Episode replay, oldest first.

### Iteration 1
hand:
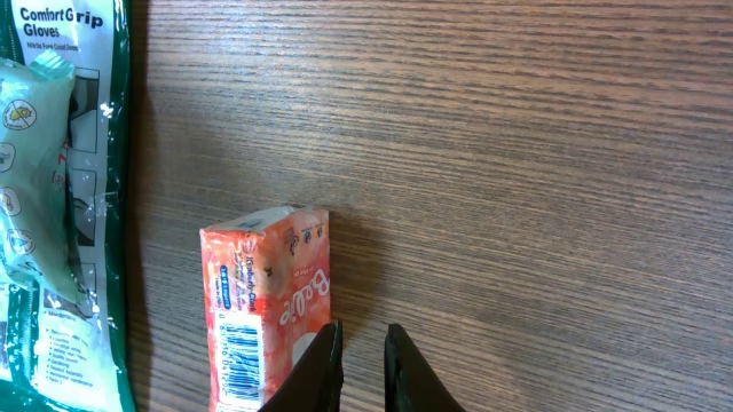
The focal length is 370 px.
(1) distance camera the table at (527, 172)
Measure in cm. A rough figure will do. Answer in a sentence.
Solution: The table at (527, 172) appears at a camera distance of 13 cm.
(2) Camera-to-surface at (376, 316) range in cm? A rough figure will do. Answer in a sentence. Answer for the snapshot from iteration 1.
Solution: The z-distance from the camera to the surface at (376, 316) is 16 cm.
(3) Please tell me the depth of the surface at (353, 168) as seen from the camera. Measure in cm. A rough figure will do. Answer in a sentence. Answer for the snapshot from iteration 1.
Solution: The surface at (353, 168) has a depth from the camera of 15 cm.

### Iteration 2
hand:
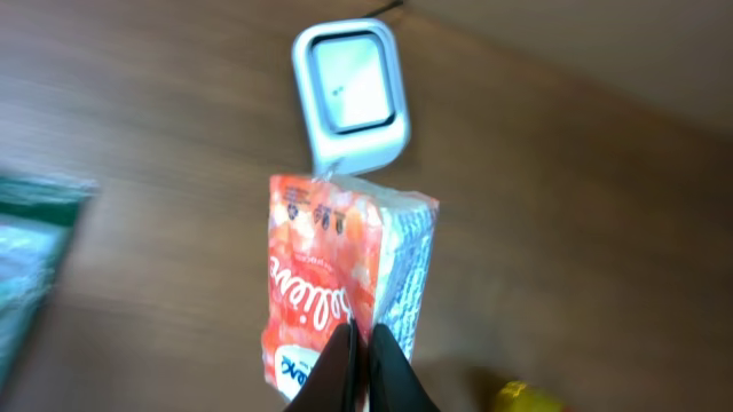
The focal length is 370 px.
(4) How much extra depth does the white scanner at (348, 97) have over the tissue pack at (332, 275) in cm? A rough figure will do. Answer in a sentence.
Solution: Relative to the camera, the white scanner at (348, 97) is deeper than the tissue pack at (332, 275) by 22 cm.
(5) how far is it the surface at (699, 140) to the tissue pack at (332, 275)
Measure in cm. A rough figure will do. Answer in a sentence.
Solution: distance from the surface at (699, 140) to the tissue pack at (332, 275) is roughly 68 cm
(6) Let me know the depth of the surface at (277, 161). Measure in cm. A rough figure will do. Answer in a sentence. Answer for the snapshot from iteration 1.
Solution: From where the picture was taken, the surface at (277, 161) is about 16 cm away.
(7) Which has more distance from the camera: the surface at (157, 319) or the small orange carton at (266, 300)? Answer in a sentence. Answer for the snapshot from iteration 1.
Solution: Looking at the small orange carton at (266, 300) and the surface at (157, 319), the one further back is the surface at (157, 319).
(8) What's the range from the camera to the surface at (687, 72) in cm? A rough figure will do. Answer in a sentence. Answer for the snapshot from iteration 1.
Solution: By my estimate, the surface at (687, 72) is 12 cm from the camera.
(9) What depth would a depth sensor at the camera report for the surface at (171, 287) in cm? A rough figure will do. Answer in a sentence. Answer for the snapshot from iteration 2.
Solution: Along the camera's viewing axis, the surface at (171, 287) is 32 cm out.
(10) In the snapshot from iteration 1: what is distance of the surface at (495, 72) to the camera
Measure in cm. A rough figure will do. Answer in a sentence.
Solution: From where the picture was taken, the surface at (495, 72) is about 13 cm away.
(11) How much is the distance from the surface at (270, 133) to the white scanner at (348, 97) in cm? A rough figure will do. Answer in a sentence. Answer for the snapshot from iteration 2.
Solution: The actual distance between the surface at (270, 133) and the white scanner at (348, 97) is close to 9 cm.
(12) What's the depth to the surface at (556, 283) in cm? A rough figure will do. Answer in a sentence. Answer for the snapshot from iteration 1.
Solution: The surface at (556, 283) has a depth from the camera of 14 cm.
